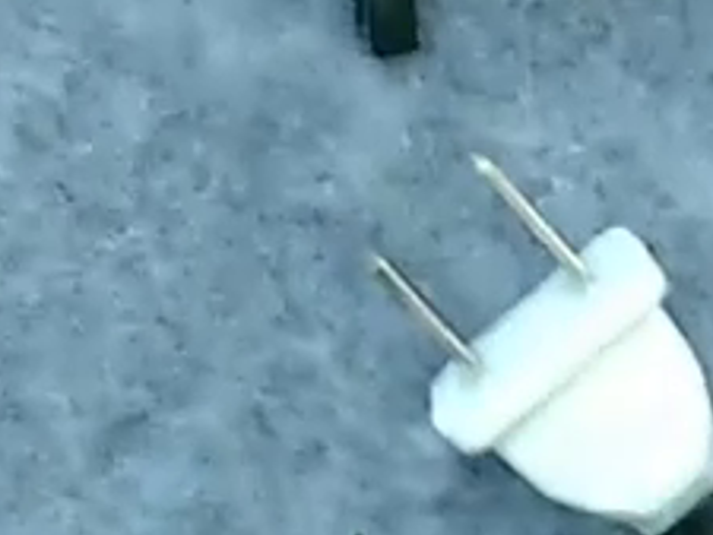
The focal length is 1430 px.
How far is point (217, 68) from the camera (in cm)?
12.9
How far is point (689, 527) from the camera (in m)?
0.138
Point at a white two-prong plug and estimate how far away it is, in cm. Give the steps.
Position in the image: (584, 387)
Edge pixels: (467, 452), (656, 264)
Size in pixels = √((656 − 467)² + (452 − 264)²) = 267 px
Physical size ≈ 2.3 cm
Distance = focal length × physical size / size in pixels = 1430 × 2.3 / 267 = 12.3 cm
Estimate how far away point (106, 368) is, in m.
0.140
